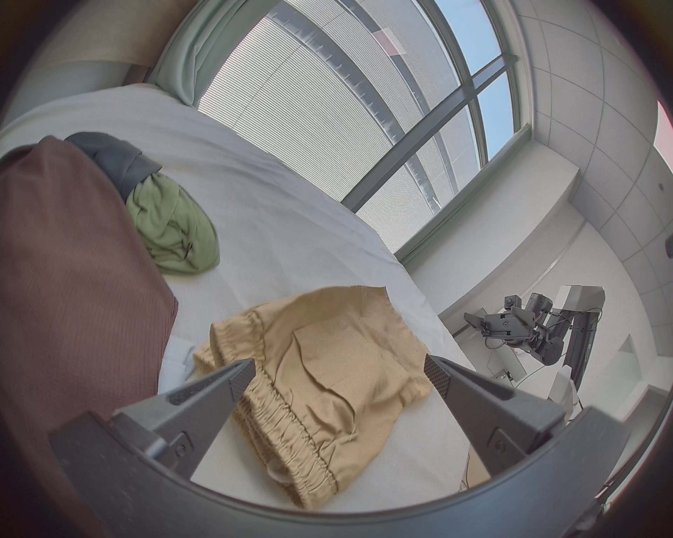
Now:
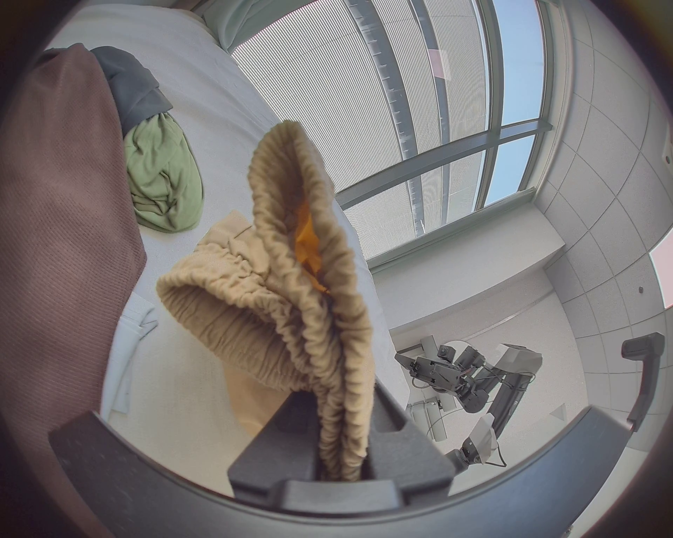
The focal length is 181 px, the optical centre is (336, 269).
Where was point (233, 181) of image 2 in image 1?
[240, 215]
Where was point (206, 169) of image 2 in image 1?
[212, 211]
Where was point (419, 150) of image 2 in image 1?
[405, 131]
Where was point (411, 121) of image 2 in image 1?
[386, 106]
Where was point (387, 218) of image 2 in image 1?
[400, 207]
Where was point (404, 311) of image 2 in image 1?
[448, 292]
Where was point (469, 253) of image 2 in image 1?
[492, 212]
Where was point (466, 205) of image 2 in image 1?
[471, 166]
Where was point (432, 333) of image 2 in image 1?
[483, 304]
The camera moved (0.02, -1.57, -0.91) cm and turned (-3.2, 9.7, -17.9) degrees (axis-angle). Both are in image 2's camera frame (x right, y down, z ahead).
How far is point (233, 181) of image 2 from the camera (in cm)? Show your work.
Match in image 1: (240, 215)
Lens distortion: too large to triangulate
Depth by eye ≈ 26.7 cm
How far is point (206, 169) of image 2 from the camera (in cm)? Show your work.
Match in image 1: (212, 211)
Lens distortion: too large to triangulate
Depth by eye ≈ 21.3 cm
